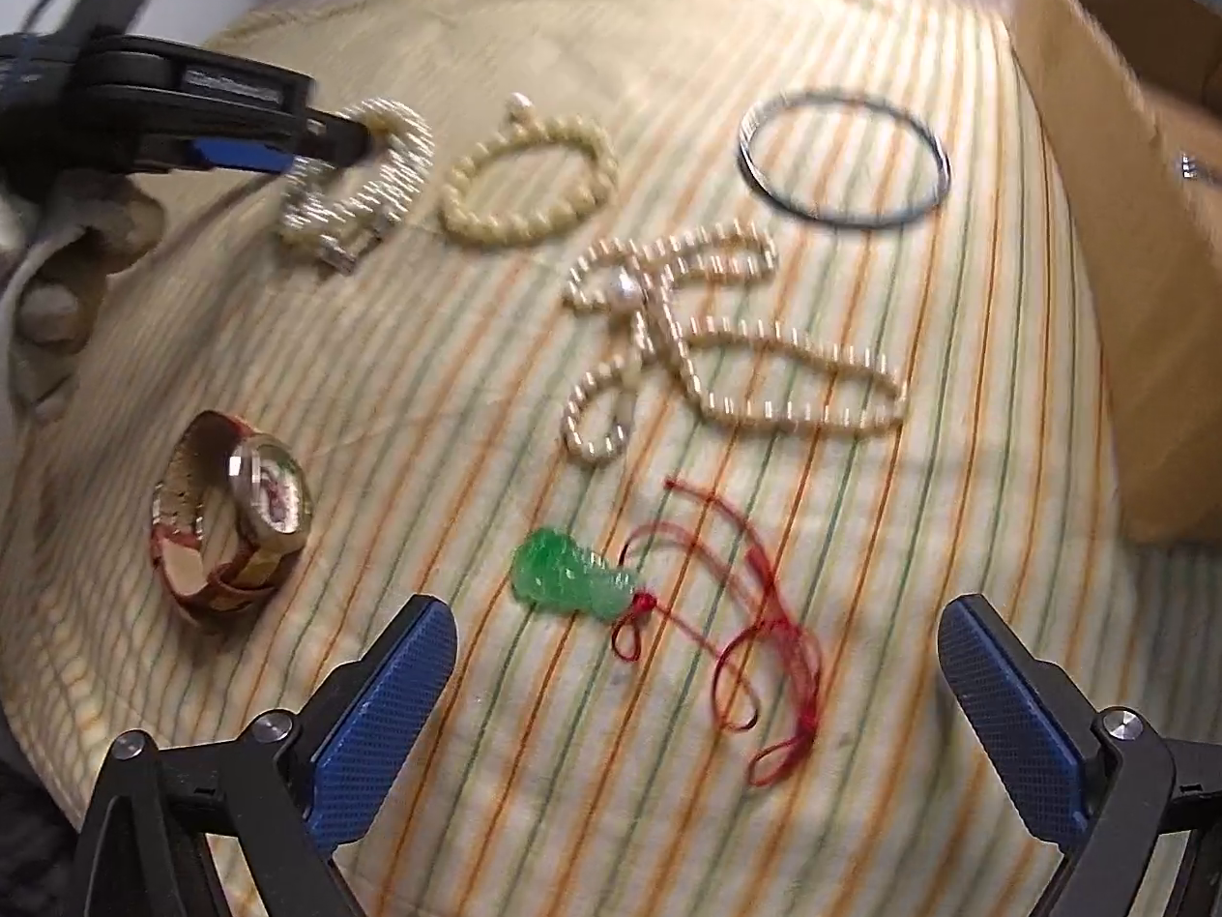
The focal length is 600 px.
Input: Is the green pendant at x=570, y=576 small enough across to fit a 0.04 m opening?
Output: yes
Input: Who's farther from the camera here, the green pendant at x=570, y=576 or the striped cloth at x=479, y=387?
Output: the striped cloth
